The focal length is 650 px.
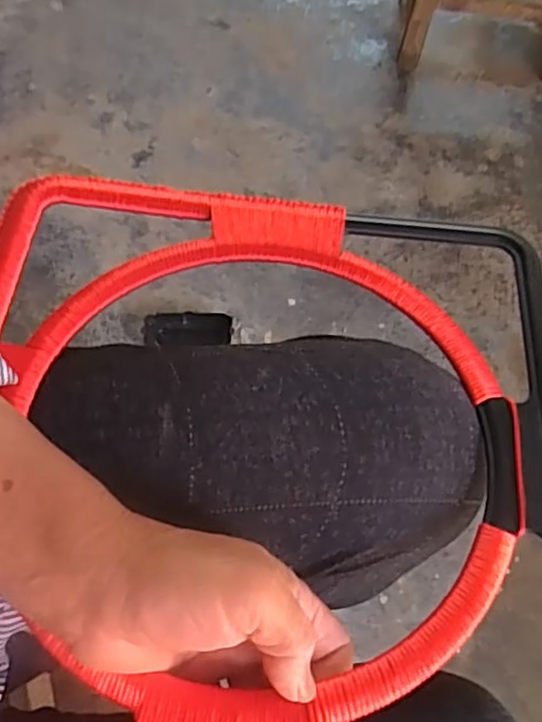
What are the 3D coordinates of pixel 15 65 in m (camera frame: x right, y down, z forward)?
(-0.395, -0.454, 1.032)

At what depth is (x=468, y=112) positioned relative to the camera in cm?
102.0

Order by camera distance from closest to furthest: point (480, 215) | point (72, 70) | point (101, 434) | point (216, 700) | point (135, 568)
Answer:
1. point (135, 568)
2. point (216, 700)
3. point (101, 434)
4. point (480, 215)
5. point (72, 70)

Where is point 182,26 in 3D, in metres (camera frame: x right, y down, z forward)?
(-0.143, -0.538, 1.077)

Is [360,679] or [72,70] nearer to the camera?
[360,679]

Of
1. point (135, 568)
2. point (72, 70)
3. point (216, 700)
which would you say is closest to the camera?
point (135, 568)

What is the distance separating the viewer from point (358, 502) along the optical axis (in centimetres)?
31.5

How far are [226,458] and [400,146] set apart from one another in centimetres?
78.7

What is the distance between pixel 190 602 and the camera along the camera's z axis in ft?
0.777

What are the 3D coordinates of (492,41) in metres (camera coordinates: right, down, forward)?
(0.368, -0.525, 1.096)

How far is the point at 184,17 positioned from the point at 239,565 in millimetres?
1057

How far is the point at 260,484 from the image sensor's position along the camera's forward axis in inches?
12.32

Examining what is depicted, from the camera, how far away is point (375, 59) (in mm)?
1078

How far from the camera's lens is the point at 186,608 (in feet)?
0.778

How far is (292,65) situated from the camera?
3.480 feet

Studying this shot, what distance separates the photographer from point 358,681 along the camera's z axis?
0.275 meters

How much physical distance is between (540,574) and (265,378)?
53.2 centimetres

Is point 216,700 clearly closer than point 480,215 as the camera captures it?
Yes

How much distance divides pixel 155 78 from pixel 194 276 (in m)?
0.380

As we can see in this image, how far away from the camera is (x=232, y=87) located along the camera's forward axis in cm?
104.1

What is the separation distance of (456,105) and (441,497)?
0.862m

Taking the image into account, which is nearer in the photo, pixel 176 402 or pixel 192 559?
pixel 192 559

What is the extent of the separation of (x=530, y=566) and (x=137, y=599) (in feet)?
1.945
